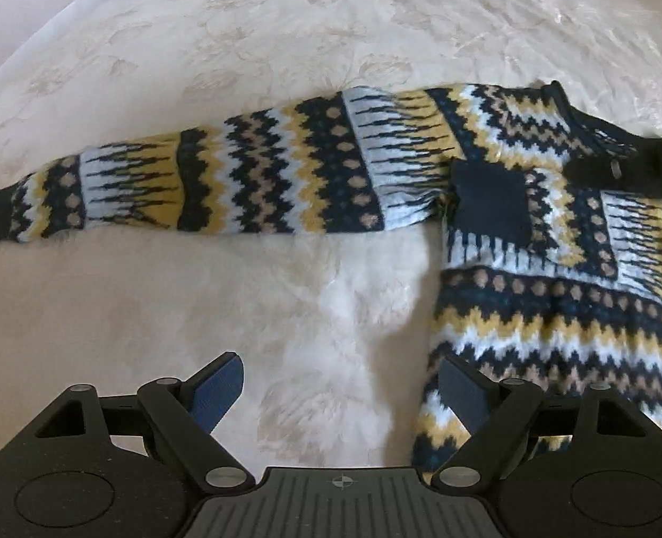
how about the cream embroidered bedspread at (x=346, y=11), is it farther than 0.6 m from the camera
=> no
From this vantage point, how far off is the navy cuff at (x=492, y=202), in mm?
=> 272 mm
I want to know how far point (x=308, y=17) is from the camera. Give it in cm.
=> 38.0 cm
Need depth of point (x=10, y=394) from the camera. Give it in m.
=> 0.206 m
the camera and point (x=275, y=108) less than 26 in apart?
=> yes
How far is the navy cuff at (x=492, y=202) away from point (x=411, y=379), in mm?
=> 143 mm
